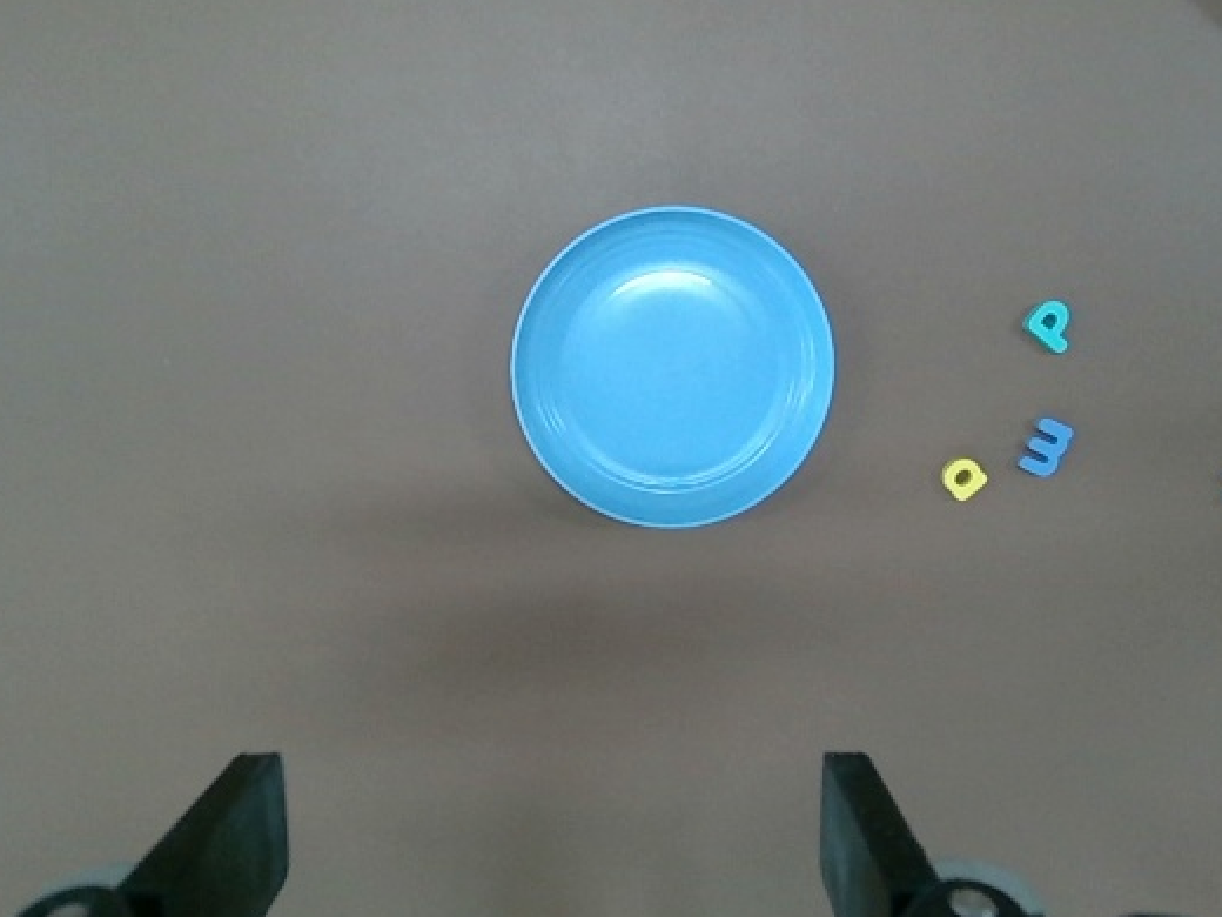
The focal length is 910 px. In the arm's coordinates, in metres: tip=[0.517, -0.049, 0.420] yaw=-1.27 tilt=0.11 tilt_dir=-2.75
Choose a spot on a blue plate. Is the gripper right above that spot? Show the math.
Blue plate: at (670, 346)
Spot straight below the gripper: (590, 400)
Gap right in the picture ≈ 0.051 m
Gap up in the picture ≈ 0.032 m
Picture right, in the arm's axes = (cos(yaw), sin(yaw)) = (cos(-1.27), sin(-1.27)) = (0.296, -0.955)
Picture up, in the arm's axes = (-sin(yaw), cos(yaw)) = (0.955, 0.296)
Move = gap right × picture right + gap up × picture up = 0.051 × (0.296, -0.955) + 0.032 × (0.955, 0.296) = (0.046, -0.039) m
Goal = tip + move = (0.517, -0.049) + (0.046, -0.039) = (0.563, -0.088) m
Length of the move = √(0.046² + (-0.039)²) = 0.060 m
Lined up (within 0.02 m)? 0.060 ≥ 0.02, so no
